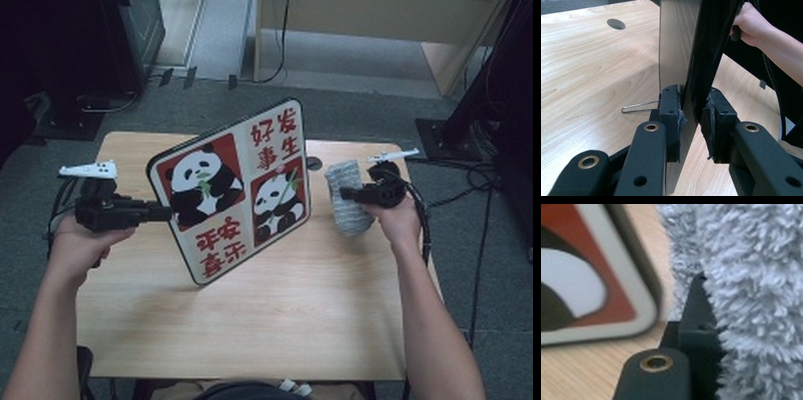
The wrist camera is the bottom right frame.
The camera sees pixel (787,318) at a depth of 71 mm.
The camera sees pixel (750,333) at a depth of 75 mm.
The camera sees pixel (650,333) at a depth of 215 mm.
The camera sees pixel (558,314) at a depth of 207 mm.
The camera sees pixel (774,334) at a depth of 72 mm.
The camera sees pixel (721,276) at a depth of 76 mm.
